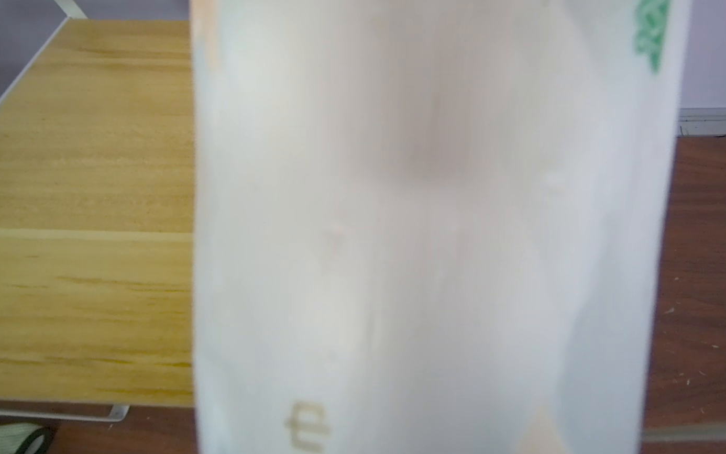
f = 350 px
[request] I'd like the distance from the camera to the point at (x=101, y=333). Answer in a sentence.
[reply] It's about 129 mm away.
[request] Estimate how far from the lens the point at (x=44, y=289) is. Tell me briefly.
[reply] About 137 mm.
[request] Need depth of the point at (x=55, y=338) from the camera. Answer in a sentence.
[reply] I'd estimate 129 mm.
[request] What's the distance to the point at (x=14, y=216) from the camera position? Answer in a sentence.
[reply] It's about 153 mm away.
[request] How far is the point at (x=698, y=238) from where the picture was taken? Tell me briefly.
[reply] Somewhere near 310 mm.
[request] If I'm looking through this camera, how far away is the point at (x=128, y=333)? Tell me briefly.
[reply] Maybe 128 mm.
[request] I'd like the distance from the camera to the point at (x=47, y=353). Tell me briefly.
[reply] Depth: 127 mm.
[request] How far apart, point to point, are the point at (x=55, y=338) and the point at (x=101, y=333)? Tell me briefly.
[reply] Just about 15 mm.
